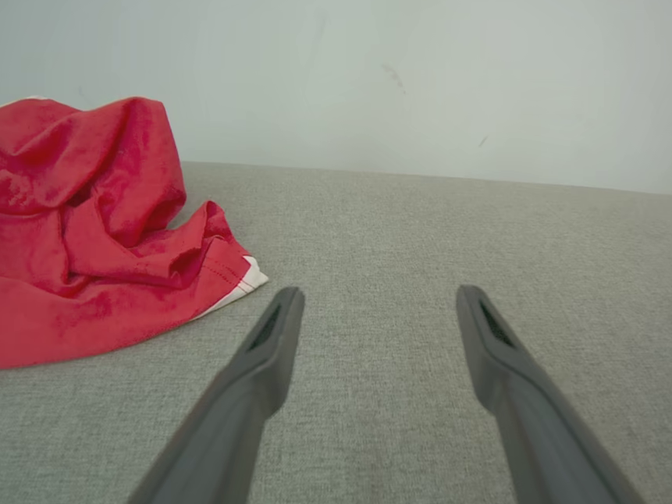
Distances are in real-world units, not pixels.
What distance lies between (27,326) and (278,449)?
0.457 ft

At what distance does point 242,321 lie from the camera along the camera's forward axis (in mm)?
228

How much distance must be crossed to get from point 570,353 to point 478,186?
0.226 metres

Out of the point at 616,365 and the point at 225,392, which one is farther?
the point at 616,365

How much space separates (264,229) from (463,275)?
153 millimetres

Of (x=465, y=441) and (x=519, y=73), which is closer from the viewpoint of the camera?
(x=465, y=441)

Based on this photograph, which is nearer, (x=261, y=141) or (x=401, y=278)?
(x=401, y=278)

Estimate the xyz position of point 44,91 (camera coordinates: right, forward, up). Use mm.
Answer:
(-413, 566, 229)

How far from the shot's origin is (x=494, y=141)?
0.615 meters

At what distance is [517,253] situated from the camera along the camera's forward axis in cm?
29.3

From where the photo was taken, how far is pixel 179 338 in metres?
0.217

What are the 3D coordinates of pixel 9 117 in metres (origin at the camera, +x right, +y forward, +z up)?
(-0.236, 0.290, 0.098)

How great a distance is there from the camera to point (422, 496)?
6.32 inches

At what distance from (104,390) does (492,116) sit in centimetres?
60.7

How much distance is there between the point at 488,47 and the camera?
53.4cm

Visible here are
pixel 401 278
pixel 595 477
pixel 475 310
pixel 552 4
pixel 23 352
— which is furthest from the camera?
pixel 552 4

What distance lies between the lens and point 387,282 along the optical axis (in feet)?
0.848

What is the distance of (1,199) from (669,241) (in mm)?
520

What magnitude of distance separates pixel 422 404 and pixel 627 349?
139 millimetres

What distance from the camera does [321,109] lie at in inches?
22.86

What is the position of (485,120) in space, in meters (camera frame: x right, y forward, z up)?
(0.239, 0.595, 0.211)

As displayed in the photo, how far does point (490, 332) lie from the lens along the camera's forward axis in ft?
0.273

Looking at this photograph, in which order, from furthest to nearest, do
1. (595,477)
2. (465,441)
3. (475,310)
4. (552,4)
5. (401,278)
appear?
(552,4) → (401,278) → (465,441) → (475,310) → (595,477)
